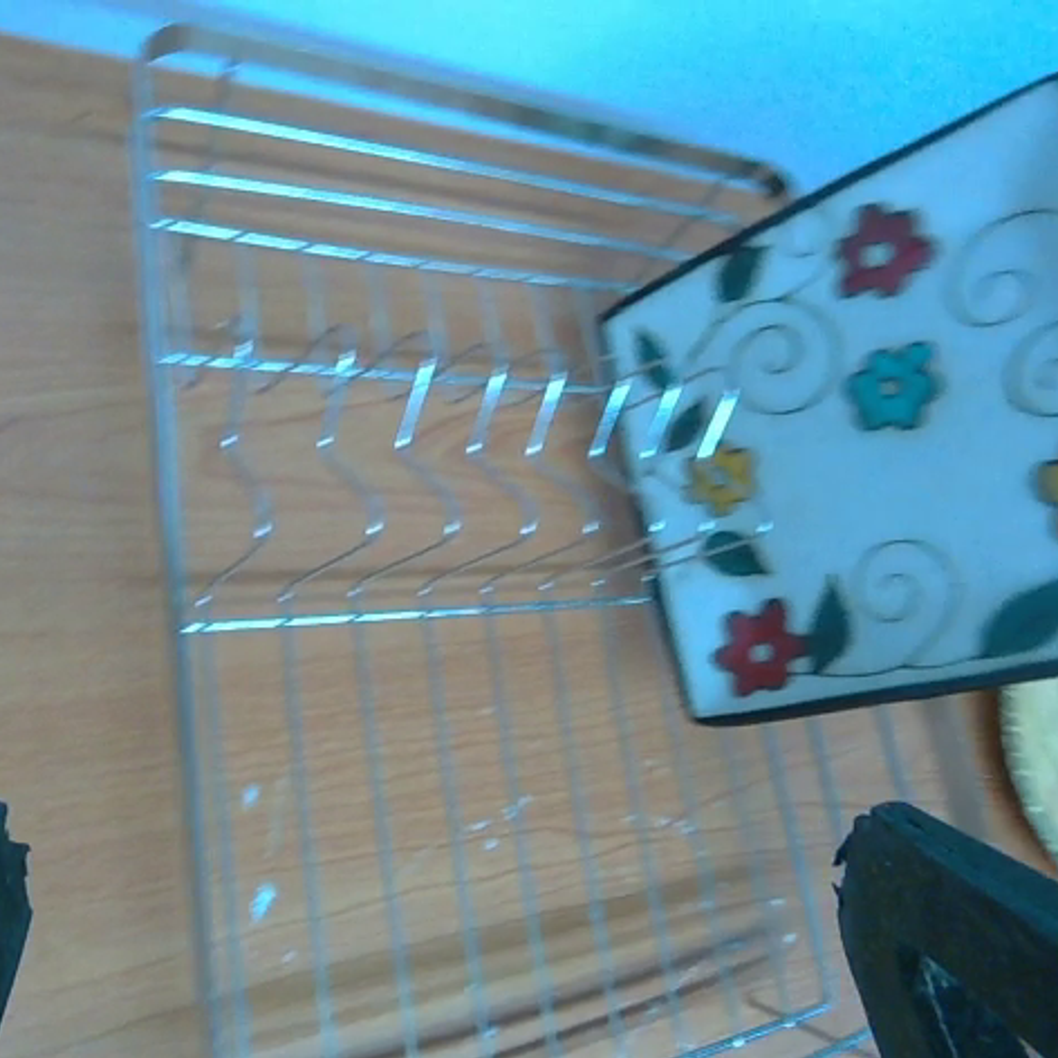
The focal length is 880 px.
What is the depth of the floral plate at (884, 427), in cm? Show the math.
Actual size ~ 21.6 cm
Edge pixels: (856, 172), (939, 690)
Size in pixels = sqrt((939 - 856)**2 + (690 - 172)**2) = 525 px
Distance = focal length * actual size / size in pixels = 880 * 21.6 / 525 = 36.2 cm
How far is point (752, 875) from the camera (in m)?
0.43
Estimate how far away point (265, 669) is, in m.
0.35
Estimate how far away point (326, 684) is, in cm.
36.2
